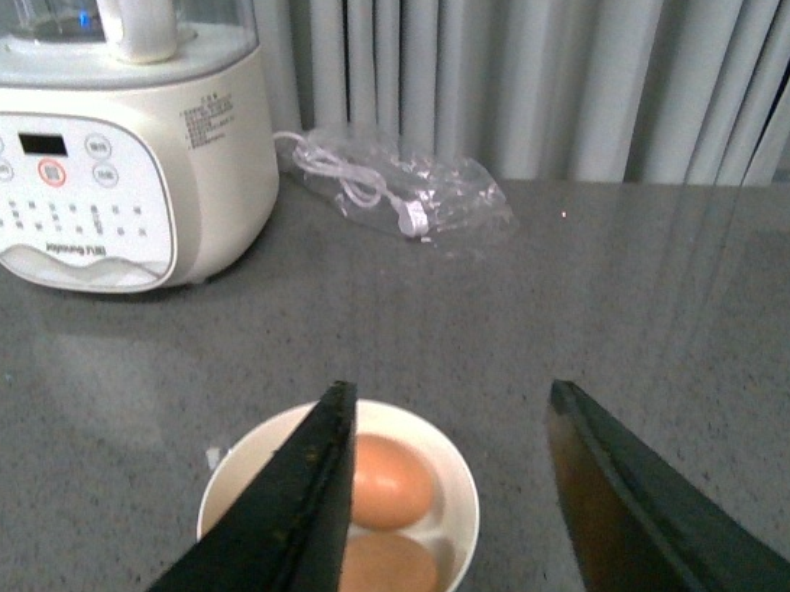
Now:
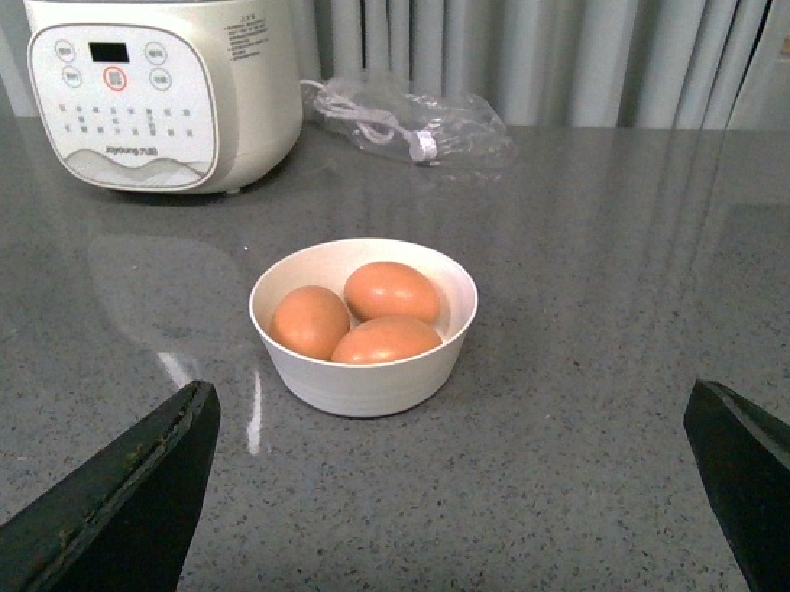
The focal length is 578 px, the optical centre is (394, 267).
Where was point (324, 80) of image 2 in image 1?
[304, 131]
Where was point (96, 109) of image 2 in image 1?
[31, 204]
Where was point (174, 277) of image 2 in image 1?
[122, 417]
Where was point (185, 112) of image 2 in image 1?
[136, 210]
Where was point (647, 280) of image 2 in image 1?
[670, 420]
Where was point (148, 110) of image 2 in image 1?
[93, 207]
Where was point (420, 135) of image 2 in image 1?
[410, 208]
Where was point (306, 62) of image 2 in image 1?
[283, 112]
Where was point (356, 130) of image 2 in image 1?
[339, 194]
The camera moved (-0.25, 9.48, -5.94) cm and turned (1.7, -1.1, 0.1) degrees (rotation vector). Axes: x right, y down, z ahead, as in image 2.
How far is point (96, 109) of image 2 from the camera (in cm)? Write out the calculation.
In image 1: (31, 204)
Lens distortion: small
Without the rotation = (31, 204) rotated by (-1.7, 1.1, -0.1) degrees = (47, 223)
Shift in y = 223 - 109 = 114 px
Pixels from centre = 223 - 267 = -44 px
Depth = (focal length · move down - pixels from centre · move ahead) / shift = (578 · 9.48 - (-44) · (-5.94)) / 114 = (5479.44 - 261.36) / 114 = 5218.08 / 114 = 45.8 cm
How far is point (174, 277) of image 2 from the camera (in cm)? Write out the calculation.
In image 1: (122, 417)
Lens distortion: small
Without the rotation = (122, 417) rotated by (-1.7, 1.1, -0.1) degrees = (134, 435)
Shift in y = 435 - 277 = 158 px
Pixels from centre = 435 - 267 = 168 px
Depth = (focal length · move down - pixels from centre · move ahead) / shift = (578 · 9.48 - 168 · (-5.94)) / 158 = (5479.44 - (-997.92)) / 158 = 6477.36 / 158 = 41.0 cm
